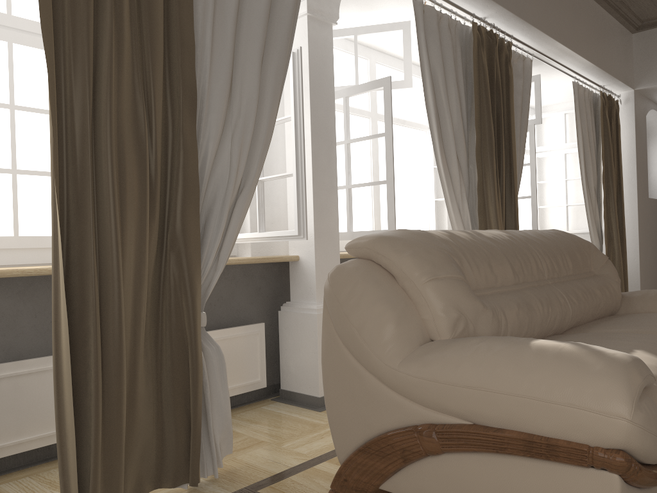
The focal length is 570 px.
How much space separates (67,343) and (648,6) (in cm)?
557

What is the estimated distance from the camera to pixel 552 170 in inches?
245

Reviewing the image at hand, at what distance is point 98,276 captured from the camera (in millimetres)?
1738

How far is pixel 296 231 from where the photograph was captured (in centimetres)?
269

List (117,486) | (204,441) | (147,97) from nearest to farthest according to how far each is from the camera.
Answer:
(117,486), (147,97), (204,441)

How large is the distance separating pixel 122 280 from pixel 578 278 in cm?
206

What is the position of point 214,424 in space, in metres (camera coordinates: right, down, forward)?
(-0.43, 0.67, 2.13)

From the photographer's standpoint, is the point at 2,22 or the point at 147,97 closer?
the point at 147,97

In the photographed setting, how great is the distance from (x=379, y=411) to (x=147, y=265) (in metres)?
0.88

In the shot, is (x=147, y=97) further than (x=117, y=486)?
Yes

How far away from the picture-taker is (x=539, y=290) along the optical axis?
2314 mm

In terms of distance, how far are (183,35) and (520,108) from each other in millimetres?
2810

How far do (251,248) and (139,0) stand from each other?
1.55m

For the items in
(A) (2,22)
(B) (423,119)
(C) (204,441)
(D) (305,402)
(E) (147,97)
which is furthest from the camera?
(B) (423,119)

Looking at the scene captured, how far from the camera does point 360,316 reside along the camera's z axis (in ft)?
6.04

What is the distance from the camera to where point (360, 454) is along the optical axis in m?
1.81

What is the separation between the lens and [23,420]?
7.20 feet

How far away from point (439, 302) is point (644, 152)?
5133 mm

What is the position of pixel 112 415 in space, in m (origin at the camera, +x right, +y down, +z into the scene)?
(-0.65, 0.51, 1.71)

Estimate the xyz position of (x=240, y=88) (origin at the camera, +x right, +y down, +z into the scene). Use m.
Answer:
(-0.35, -0.63, 2.26)

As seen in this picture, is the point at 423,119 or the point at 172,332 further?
the point at 423,119

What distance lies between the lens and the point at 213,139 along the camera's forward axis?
2133 millimetres

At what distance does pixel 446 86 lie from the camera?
10.9ft
